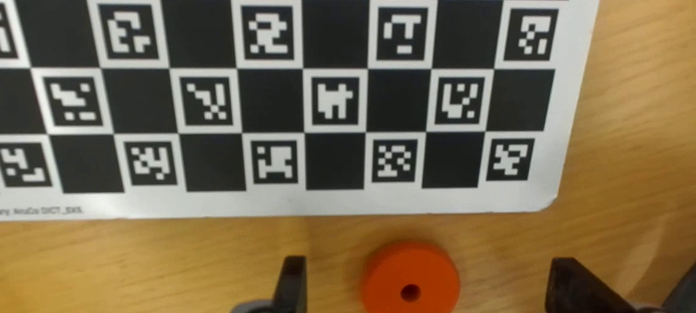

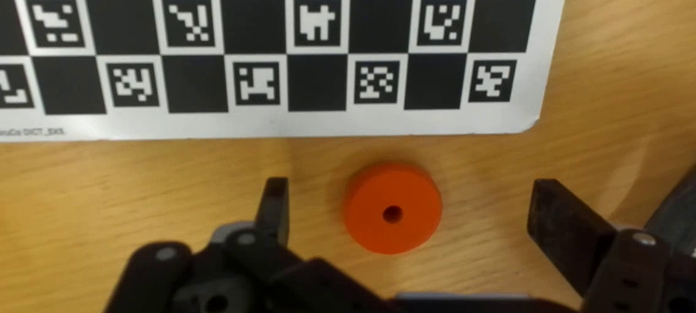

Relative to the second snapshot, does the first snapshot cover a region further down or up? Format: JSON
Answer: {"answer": "up"}
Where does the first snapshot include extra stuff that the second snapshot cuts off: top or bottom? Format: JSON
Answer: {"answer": "top"}
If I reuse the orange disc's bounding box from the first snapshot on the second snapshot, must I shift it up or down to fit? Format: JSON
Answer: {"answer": "up"}
